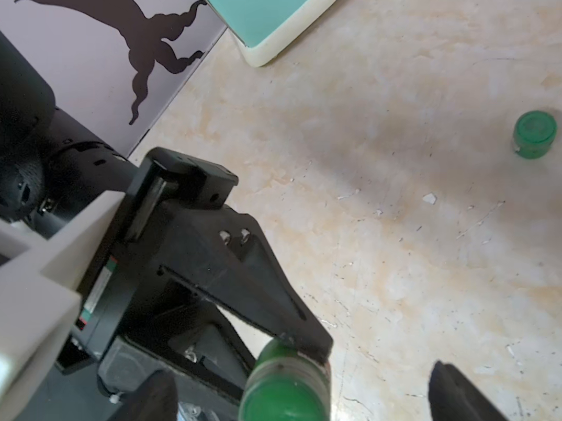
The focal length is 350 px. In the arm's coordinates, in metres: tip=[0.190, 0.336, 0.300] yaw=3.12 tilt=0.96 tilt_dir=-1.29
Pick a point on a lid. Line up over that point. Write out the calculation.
Lid: pixel (283, 412)
Going straight down, the gripper lands at: (422, 369)
Error right in the image ≈ -0.019 m
Error up in the image ≈ -0.009 m
Image right, in the arm's axes = (cos(yaw), sin(yaw)) = (cos(3.12), sin(3.12)) = (-1.000, 0.022)
Image up, in the arm's axes = (-sin(yaw), cos(yaw)) = (-0.022, -1.000)
Move = error right × image right + error up × image up = -0.019 × (-1.000, 0.022) + (-0.009) × (-0.022, -1.000) = (0.019, 0.009) m
New position = tip + move = (0.190, 0.336) + (0.019, 0.009) = (0.209, 0.345) m
Length of the move = √(0.019² + 0.009²) = 0.021 m
Lined up before moving (within 0.02 m)? 0.021 ≥ 0.02, so no
